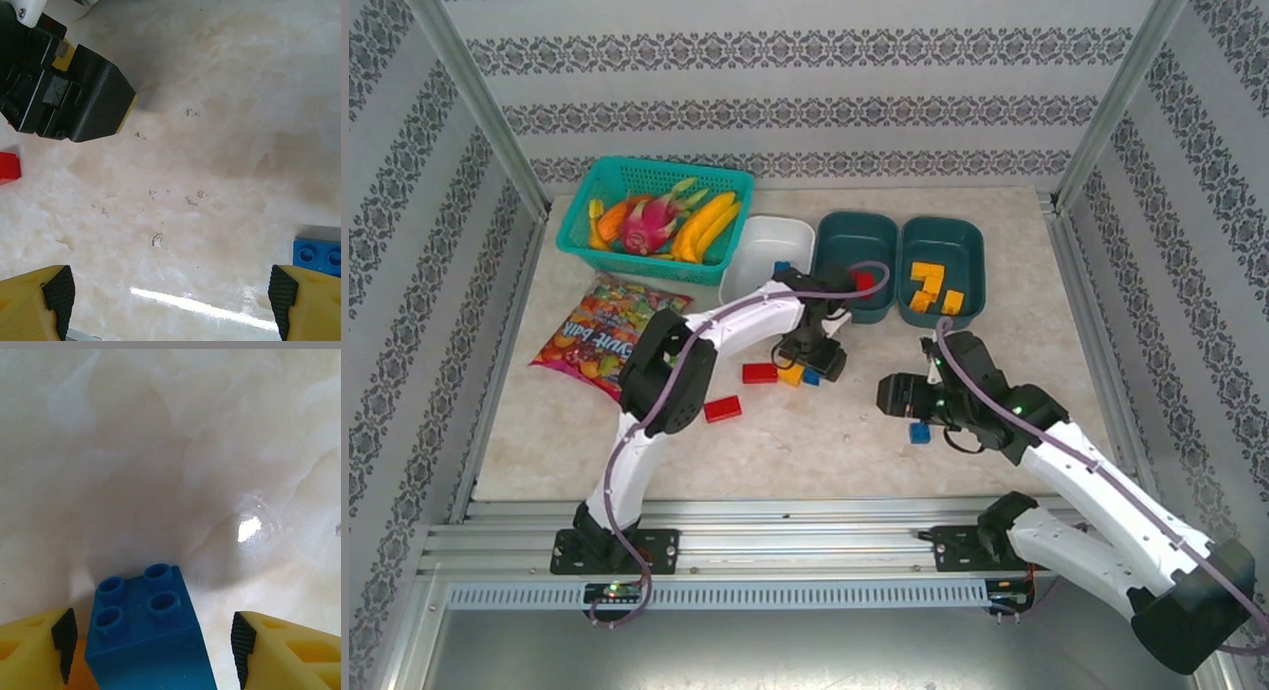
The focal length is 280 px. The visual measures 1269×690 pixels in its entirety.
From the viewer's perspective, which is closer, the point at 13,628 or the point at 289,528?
the point at 13,628

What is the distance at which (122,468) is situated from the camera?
0.086 m

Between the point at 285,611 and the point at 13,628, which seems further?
the point at 285,611

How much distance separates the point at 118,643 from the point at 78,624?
37 millimetres

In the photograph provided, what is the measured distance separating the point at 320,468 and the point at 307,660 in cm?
6.0

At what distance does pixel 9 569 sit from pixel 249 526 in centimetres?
8.5

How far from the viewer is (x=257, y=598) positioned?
0.112 metres

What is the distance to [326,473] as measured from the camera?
0.318 ft

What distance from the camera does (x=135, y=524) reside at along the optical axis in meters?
0.093

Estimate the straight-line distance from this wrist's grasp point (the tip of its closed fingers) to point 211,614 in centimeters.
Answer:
2.8

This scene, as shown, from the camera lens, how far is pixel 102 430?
0.082 metres

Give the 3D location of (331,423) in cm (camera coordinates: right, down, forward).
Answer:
(5.1, -3.0, 9.1)

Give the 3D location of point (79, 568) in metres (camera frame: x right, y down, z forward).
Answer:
(-0.032, 0.017, 0.096)

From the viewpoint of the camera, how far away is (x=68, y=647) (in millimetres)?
84

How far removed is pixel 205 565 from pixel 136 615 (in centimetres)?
3.3

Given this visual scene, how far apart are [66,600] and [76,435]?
58mm

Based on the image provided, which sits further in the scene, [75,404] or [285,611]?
[285,611]

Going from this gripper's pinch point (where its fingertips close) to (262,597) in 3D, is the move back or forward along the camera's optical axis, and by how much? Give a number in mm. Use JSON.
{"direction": "forward", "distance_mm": 18}

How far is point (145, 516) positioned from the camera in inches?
3.65

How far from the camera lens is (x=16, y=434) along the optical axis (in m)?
0.078

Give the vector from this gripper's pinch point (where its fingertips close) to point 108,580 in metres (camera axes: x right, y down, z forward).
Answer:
(-0.016, -0.014, 0.003)

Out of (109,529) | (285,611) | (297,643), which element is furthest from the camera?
(285,611)

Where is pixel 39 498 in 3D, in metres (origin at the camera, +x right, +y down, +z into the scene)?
(-0.041, -0.007, 0.085)

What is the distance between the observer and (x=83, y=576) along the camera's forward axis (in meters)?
0.097

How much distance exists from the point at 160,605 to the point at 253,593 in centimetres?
4.4

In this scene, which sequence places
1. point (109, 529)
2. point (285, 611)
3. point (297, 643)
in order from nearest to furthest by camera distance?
point (297, 643)
point (109, 529)
point (285, 611)

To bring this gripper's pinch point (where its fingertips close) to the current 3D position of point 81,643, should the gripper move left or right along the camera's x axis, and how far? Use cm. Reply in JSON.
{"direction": "left", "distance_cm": 2.8}
